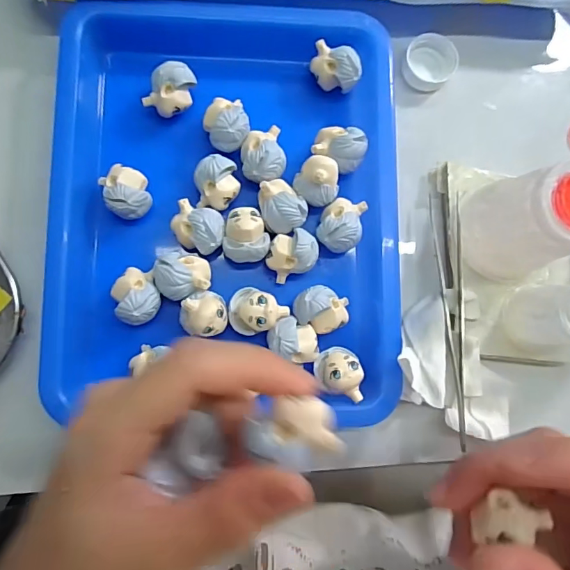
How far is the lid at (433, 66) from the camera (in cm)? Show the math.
Edge pixels: (429, 32), (429, 93)
Physical span ≈ 3.6 cm
Span in pixels = 93 - 32 = 61 px
Focal length ≈ 450 px
Distance from the camera = focal length × physical span / span in pixels = 450 × 3.6 / 61 = 26.6 cm
